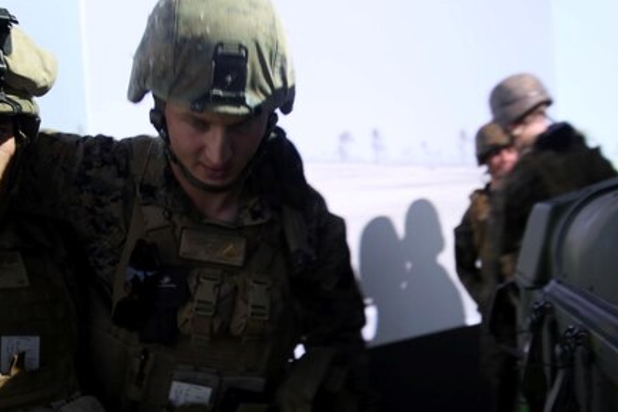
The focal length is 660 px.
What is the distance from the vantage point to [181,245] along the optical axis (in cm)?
146

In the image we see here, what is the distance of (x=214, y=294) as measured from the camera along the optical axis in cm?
142

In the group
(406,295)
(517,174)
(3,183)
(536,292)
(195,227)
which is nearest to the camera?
(3,183)

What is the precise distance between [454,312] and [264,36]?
2.55 meters

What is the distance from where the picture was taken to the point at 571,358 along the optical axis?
164cm

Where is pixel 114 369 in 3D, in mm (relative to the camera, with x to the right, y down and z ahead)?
(-446, 376, 1459)

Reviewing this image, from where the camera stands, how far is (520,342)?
2.43 metres

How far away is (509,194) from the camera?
2.76m

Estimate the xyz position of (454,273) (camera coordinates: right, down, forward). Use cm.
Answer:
(80, 37, 364)

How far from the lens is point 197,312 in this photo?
1.41 metres

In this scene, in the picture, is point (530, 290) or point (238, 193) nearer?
point (238, 193)

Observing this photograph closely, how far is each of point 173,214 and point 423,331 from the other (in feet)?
7.37

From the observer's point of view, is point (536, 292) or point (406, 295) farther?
point (406, 295)

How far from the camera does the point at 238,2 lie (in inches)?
57.5

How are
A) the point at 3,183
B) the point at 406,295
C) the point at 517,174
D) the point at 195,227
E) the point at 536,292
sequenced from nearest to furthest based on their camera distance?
the point at 3,183 < the point at 195,227 < the point at 536,292 < the point at 517,174 < the point at 406,295

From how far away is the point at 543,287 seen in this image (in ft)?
7.69

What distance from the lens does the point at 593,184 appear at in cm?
248

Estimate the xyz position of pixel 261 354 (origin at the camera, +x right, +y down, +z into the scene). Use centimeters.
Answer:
(-11, 34, 149)

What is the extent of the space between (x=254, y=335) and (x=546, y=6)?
11.5 ft

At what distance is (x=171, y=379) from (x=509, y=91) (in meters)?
2.35

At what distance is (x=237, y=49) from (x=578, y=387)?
1.26 metres

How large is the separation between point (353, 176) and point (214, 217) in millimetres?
1569

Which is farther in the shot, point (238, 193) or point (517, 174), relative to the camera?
point (517, 174)
